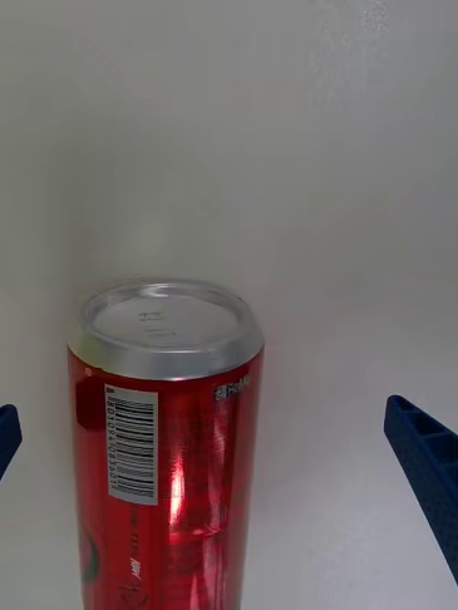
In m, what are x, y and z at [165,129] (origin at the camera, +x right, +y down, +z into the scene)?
(-0.019, -0.051, 0.140)

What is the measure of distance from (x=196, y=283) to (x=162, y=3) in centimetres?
8.1

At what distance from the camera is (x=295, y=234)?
0.490 ft

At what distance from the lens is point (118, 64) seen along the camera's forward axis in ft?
0.437

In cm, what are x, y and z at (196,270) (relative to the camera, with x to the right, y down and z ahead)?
(-1.0, -1.1, 15.6)

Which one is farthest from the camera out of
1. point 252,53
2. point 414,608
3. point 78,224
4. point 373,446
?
point 414,608

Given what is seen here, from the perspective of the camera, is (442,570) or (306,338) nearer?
(306,338)

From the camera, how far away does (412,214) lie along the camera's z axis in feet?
0.474

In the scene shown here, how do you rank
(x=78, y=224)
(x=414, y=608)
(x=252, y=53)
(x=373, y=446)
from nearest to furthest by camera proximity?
(x=252, y=53), (x=78, y=224), (x=373, y=446), (x=414, y=608)

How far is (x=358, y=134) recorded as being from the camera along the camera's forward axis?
138 millimetres

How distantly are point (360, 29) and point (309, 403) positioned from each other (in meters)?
0.115

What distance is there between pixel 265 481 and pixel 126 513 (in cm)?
7.1

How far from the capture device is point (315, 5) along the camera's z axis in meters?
0.126

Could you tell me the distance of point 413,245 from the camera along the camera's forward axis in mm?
148

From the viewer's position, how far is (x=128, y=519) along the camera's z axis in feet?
0.418

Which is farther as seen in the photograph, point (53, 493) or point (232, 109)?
point (53, 493)

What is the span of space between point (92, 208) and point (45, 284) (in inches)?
1.20

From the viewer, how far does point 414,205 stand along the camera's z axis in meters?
0.143

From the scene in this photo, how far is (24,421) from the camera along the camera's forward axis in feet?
0.585

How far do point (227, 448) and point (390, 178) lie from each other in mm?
87

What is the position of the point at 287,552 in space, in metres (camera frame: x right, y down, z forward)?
(0.023, 0.095, 0.196)

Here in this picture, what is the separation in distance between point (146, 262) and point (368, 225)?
69mm
